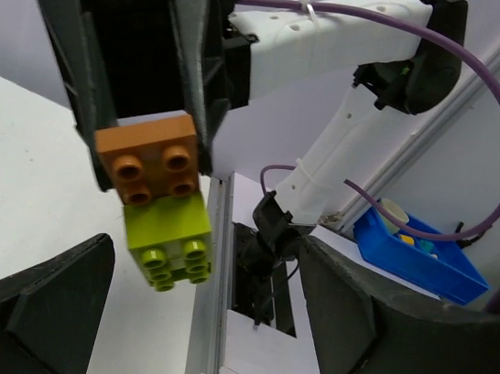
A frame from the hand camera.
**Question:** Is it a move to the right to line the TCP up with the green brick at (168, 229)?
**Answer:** nope

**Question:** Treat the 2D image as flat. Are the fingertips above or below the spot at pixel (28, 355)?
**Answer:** above

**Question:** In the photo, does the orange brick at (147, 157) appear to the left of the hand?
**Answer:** yep

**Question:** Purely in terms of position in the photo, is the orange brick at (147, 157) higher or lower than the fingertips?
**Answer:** higher

